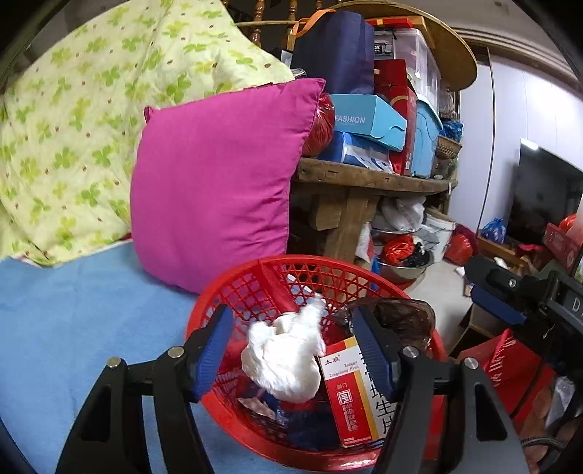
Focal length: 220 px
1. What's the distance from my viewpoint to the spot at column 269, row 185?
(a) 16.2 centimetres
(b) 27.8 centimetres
b
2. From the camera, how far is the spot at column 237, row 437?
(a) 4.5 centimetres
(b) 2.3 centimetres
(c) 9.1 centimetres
c
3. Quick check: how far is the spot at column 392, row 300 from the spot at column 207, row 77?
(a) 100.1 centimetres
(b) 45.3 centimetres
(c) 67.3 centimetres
c
